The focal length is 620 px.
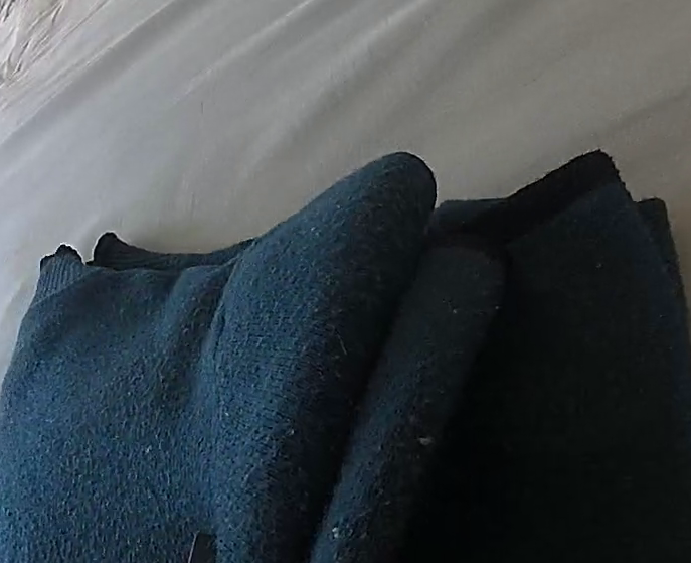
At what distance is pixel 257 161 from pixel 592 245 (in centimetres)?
17.8

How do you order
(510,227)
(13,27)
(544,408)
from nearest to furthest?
(544,408) < (510,227) < (13,27)

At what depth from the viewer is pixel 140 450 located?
16.6cm

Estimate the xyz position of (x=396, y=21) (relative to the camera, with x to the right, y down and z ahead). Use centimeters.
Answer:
(2.7, -12.4, 27.9)

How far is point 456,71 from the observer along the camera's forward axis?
9.60 inches

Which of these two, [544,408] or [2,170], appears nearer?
[544,408]

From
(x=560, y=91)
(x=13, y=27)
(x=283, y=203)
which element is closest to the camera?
(x=560, y=91)

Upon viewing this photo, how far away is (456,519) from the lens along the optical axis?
0.436 ft

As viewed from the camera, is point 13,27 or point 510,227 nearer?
point 510,227

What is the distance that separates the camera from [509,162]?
0.21 metres

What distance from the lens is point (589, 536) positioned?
0.12 metres

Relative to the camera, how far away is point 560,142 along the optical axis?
0.665 ft

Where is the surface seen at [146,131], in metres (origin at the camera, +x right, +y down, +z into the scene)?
(-0.122, -0.098, 0.374)

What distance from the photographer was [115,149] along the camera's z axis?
38.8 centimetres

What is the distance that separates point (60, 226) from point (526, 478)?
0.35 meters

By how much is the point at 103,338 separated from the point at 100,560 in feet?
0.30

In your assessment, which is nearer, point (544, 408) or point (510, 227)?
point (544, 408)

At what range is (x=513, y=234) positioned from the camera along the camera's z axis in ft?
0.55

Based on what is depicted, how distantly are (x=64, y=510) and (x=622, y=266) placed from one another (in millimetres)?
176

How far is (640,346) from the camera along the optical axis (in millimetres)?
135

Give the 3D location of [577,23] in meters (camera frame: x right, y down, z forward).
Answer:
(0.092, -0.103, 0.219)

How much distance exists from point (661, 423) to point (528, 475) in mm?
33
